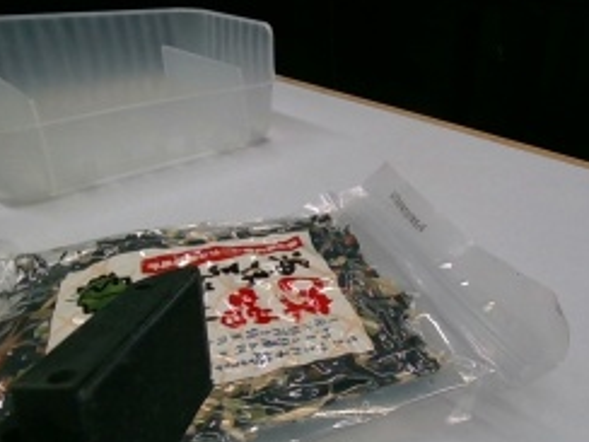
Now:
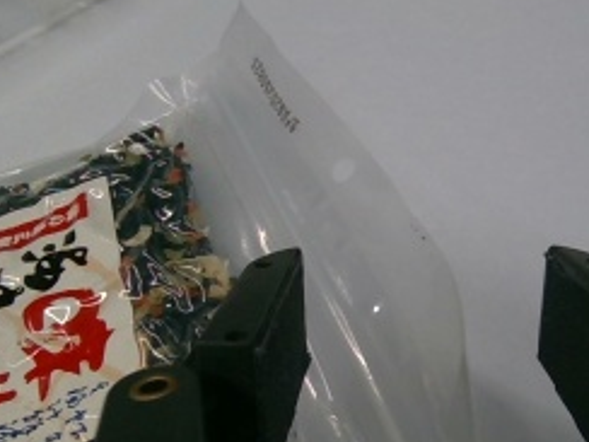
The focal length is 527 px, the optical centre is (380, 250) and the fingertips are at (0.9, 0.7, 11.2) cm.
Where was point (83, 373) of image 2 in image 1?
[318, 314]
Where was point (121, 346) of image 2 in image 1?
[340, 306]
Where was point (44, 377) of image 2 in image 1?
[296, 313]
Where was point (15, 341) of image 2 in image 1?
[273, 295]
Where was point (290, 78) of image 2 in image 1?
[422, 205]
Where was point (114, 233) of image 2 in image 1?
[321, 257]
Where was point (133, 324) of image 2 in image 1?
[345, 298]
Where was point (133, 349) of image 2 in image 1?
[349, 308]
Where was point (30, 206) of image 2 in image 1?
[262, 237]
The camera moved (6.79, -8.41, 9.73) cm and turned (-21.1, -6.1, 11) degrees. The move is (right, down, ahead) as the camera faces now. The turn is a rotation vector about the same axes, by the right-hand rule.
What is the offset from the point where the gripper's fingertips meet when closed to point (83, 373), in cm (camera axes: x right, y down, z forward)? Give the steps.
In image 1: (318, 314)
Lens distortion: small
Without the rotation = (318, 314) rotated by (21.1, 6.1, -11) degrees = (369, 124)
Shift in x = 369 - 83 = 286 px
Pixels from centre = 369 - 380 = -11 px
Depth = (focal length · move right - pixels from centre · move ahead) / shift = (527 · 6.79 - (-11) · 9.73) / 286 = (3578.33 - (-107.03)) / 286 = 3685.36 / 286 = 12.9 cm
Right of the camera = (x - centre x) · depth / focal length = (83 - 380) · 12.9 / 527 = -7.3 cm
Down from the camera = (y - centre y) · depth / focal length = (373 - 250) · 12.9 / 527 = 3.0 cm
Offset = (right, down, depth) - fingertips = (-7.3, 3.0, 12.9) - (0.9, 0.7, 11.2) = (-8.2, 2.3, 1.7) cm
Between the fingers? no
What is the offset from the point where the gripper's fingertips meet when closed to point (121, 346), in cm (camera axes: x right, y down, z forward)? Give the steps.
In image 1: (340, 306)
Lens distortion: small
Without the rotation = (340, 306) rotated by (21.1, 6.1, -11) degrees = (389, 111)
Shift in x = 389 - 121 = 268 px
Pixels from centre = 389 - 380 = 9 px
Depth = (focal length · move right - pixels from centre · move ahead) / shift = (527 · 6.79 - 9 · 9.73) / 268 = (3578.33 - 87.57) / 268 = 3490.76 / 268 = 13.0 cm
Right of the camera = (x - centre x) · depth / focal length = (121 - 380) · 13.0 / 527 = -6.4 cm
Down from the camera = (y - centre y) · depth / focal length = (346 - 250) · 13.0 / 527 = 2.4 cm
Offset = (right, down, depth) - fingertips = (-6.4, 2.4, 13.0) - (0.9, 0.7, 11.2) = (-7.3, 1.7, 1.8) cm
Between the fingers? no
